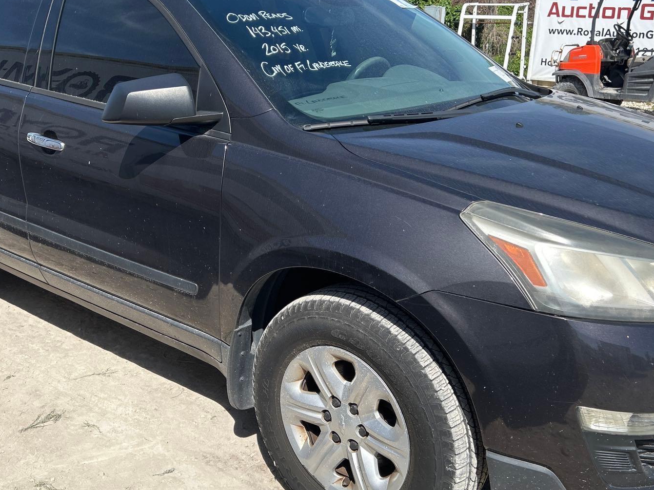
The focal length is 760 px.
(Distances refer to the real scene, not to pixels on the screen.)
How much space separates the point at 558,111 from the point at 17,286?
3425mm

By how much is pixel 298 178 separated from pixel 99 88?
1113 mm

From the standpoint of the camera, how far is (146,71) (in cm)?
287

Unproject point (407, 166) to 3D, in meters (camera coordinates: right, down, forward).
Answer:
(0.24, -0.24, 2.27)

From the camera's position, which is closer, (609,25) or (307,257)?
(307,257)

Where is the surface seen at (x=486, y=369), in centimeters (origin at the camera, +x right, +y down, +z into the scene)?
(43, 34, 203)

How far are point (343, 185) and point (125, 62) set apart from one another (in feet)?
3.92

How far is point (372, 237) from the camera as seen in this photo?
2.20m

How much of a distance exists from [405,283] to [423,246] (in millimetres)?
115

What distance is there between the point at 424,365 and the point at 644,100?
455 inches

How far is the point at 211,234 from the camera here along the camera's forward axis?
2.63 metres

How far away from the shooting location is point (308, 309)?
7.80ft

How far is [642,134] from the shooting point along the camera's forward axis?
9.20ft

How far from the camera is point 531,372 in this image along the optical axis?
1982 millimetres

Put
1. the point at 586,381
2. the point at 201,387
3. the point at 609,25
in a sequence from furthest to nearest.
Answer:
the point at 609,25 > the point at 201,387 > the point at 586,381

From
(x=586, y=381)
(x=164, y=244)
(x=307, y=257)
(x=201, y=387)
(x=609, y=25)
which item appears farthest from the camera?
(x=609, y=25)

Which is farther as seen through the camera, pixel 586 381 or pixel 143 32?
pixel 143 32

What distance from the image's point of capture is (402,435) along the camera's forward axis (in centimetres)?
224

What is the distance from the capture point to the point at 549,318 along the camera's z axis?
1.95 m

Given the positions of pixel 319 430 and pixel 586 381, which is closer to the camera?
pixel 586 381

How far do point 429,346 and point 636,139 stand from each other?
1196 millimetres

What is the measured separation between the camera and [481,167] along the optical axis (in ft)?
7.48

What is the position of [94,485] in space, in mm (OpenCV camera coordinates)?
(-859, 889, 2810)
